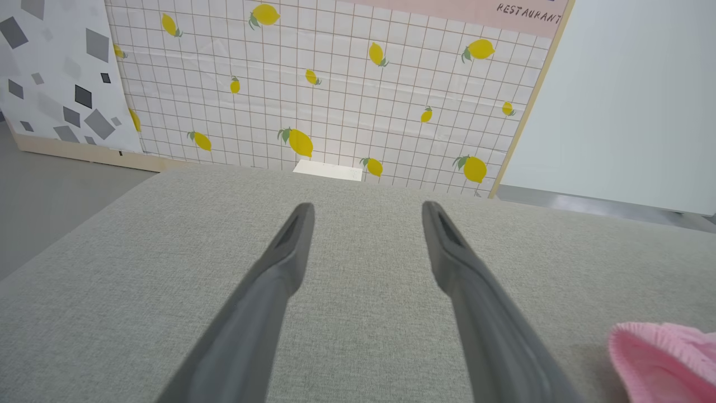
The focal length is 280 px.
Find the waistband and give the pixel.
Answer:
[666,357]

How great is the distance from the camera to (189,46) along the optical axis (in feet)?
2.49

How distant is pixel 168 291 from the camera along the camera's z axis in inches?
8.39

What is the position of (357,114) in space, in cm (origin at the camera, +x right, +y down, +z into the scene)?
(0.5, -23.6, 83.4)

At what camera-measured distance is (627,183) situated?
1.06 m

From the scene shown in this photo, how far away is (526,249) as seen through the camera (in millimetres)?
306

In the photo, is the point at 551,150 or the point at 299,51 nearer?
the point at 299,51

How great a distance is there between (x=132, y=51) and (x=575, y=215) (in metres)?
1.15

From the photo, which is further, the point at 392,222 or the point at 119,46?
the point at 119,46

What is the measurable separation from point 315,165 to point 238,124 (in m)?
0.28

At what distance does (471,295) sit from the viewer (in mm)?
68

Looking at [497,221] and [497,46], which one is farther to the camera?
[497,46]

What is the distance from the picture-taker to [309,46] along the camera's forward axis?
2.449 feet

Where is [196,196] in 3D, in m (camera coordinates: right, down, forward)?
(-0.196, 0.007, 0.334)

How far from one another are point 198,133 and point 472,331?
3.362ft

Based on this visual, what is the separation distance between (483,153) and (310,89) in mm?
571

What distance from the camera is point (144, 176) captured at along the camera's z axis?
95.5 cm

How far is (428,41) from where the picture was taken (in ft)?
2.38
